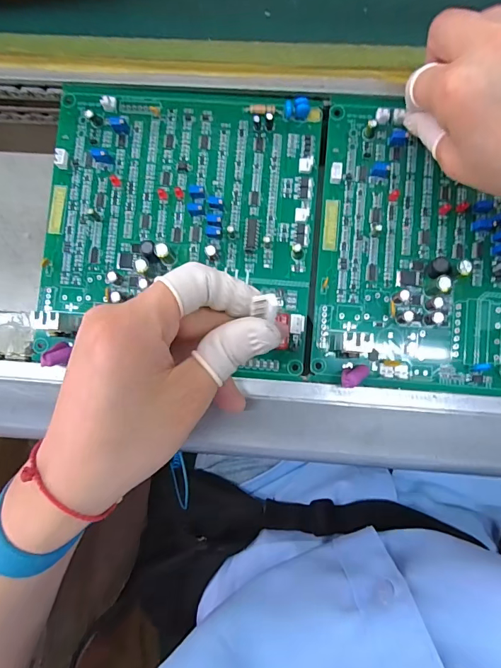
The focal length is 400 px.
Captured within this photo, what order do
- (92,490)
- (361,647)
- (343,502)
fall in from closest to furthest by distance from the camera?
(92,490)
(361,647)
(343,502)

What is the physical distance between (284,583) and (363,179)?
25.5cm

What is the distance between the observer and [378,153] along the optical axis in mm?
266

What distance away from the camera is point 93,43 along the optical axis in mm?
264

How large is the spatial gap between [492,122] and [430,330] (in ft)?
0.393

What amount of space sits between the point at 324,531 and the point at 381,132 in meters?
0.299

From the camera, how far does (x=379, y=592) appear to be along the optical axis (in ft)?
0.695

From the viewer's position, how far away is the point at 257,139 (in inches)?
10.60

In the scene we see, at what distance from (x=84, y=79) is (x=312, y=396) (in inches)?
10.31

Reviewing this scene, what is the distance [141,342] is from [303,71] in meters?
0.221

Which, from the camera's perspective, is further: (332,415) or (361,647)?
(332,415)

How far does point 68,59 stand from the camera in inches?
10.59

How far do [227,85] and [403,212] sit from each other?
5.70 inches

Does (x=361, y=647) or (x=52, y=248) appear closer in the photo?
(x=361, y=647)

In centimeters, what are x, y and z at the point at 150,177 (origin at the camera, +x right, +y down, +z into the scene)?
(-6.7, -10.5, 27.0)

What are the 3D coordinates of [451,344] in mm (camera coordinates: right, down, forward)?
(128, 7, 256)

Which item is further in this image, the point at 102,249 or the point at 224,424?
the point at 102,249

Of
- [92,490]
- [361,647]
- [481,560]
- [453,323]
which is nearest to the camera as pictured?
[92,490]

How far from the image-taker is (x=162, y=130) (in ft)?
0.895

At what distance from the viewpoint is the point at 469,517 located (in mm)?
349

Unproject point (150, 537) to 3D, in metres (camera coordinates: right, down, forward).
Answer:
(-0.105, 0.214, 0.422)

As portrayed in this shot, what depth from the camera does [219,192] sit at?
268 millimetres

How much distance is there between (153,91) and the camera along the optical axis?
0.273 metres
